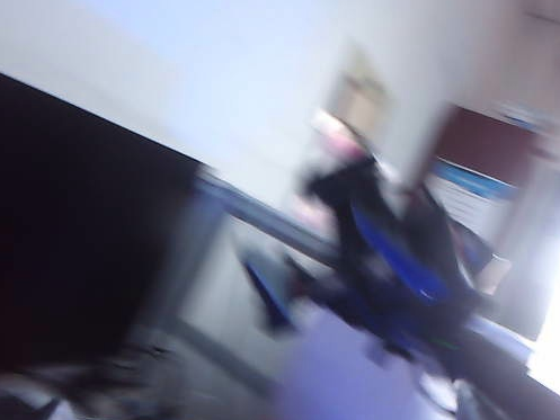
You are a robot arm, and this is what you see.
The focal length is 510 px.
In camera coordinates, the black monitor at x=44, y=233 has a depth of 594 millimeters.
Subtracting the depth of the backpack at x=392, y=255 from that of the point at x=177, y=125 gives 564 millimeters.
The straight-line distance between the black monitor at x=44, y=233 and the backpack at x=392, y=255 is 434 millimeters.
Along the camera's viewing axis, the point at x=344, y=405 is 735 millimeters out.
The point at x=309, y=401 lies at roughly 760 millimeters from the camera.
